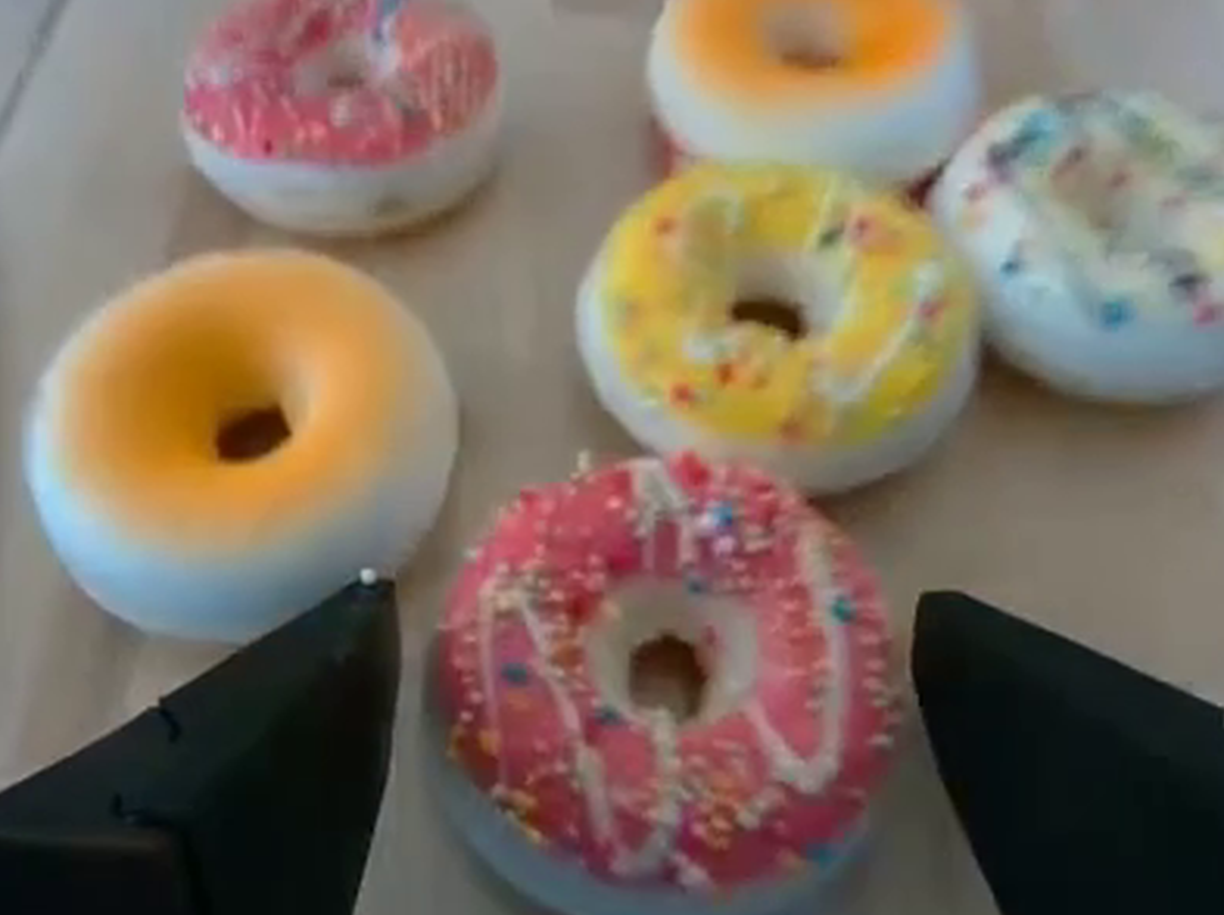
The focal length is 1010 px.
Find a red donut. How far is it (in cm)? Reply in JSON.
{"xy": [705, 804], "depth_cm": 9.1}
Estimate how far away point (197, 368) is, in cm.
11.8
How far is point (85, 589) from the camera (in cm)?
11.0
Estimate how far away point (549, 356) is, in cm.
13.8
